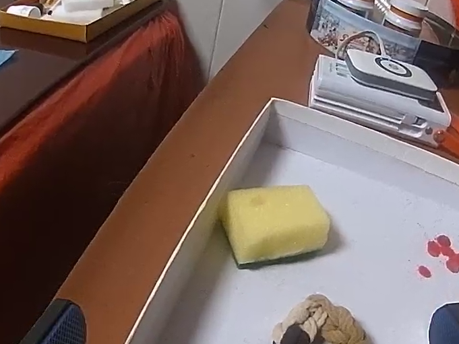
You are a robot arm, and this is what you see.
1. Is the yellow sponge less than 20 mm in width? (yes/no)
no
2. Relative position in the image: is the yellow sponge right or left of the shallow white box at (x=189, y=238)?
right
